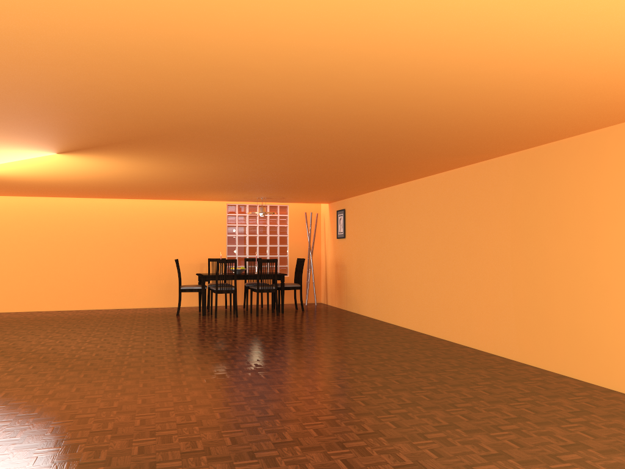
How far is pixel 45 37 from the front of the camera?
2.05 metres

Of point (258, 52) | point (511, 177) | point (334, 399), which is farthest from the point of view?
point (511, 177)

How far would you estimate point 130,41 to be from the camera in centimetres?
210

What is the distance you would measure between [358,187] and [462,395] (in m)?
3.82

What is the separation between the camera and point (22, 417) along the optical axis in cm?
295

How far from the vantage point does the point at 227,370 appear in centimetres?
410

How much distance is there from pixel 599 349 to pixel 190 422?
2.68 m

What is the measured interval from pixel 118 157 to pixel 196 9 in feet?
10.2

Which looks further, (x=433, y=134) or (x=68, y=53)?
(x=433, y=134)

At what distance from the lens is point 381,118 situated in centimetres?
332

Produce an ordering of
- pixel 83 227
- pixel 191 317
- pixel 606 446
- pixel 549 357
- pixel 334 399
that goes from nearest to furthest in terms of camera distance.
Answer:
pixel 606 446
pixel 334 399
pixel 549 357
pixel 191 317
pixel 83 227

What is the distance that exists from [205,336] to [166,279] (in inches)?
131

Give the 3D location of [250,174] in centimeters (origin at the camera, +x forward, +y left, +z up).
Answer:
(569, 65, 63)

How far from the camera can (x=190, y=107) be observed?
10.0 feet

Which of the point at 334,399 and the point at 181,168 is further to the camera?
the point at 181,168

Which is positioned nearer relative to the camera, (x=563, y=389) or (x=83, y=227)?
(x=563, y=389)

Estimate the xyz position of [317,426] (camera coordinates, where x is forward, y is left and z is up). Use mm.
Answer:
(2787, -27, -988)

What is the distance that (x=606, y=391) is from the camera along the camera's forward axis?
3.48 meters

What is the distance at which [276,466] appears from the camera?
227 centimetres

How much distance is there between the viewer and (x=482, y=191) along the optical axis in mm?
4909

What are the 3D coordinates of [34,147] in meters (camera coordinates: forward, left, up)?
(4.20, 2.16, 0.68)

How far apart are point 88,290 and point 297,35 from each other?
24.5ft

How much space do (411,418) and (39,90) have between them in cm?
257
